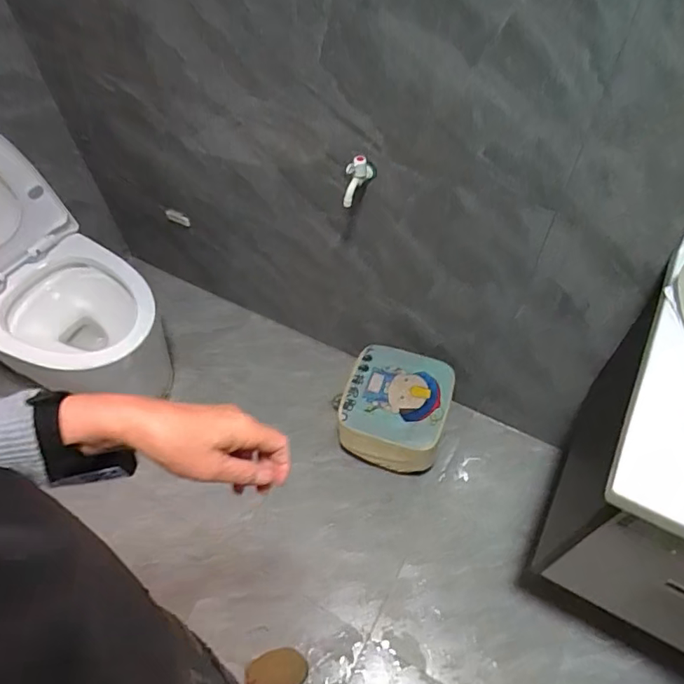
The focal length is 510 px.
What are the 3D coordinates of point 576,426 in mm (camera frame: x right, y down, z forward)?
(565, 204, 1234)

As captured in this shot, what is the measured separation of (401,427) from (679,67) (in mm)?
897

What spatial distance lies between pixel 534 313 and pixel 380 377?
0.425 m

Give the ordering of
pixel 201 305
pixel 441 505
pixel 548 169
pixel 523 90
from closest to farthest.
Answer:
pixel 523 90 < pixel 548 169 < pixel 441 505 < pixel 201 305

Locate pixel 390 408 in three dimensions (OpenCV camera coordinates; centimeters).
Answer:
(12.6, 17.1, 132.3)

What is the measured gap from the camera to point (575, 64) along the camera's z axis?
0.815 meters

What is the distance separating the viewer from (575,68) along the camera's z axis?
0.818m

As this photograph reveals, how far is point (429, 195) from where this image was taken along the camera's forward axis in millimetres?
1121

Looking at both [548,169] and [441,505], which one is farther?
[441,505]

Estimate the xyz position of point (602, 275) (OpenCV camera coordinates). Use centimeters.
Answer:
(50.8, -12.9, 100.0)

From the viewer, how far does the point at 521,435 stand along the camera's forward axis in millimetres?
1505

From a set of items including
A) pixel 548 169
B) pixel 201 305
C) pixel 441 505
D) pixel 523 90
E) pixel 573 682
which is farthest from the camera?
pixel 201 305

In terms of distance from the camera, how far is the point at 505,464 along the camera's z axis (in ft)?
4.806

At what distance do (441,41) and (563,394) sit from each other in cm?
86.6

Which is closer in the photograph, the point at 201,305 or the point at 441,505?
the point at 441,505

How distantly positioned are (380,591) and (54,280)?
1.150 m

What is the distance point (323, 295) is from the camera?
1.518 metres

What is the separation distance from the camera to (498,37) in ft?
2.678

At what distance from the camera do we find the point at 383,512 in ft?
4.537

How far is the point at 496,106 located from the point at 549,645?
46.39 inches

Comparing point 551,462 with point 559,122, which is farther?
point 551,462

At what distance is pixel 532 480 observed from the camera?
1.416m

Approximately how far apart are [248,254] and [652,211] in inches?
41.25
